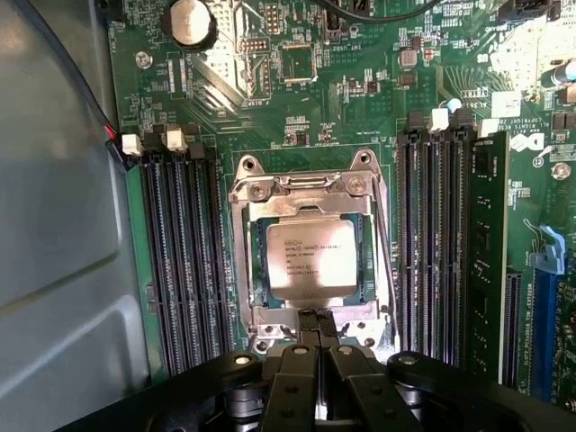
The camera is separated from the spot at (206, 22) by 160 mm.
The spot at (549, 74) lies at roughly 162 mm from the camera.
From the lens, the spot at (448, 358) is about 182 mm away.
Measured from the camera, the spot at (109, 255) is 164 mm away.
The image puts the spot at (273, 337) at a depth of 181 mm.
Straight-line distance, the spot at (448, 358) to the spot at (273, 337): 91 mm.
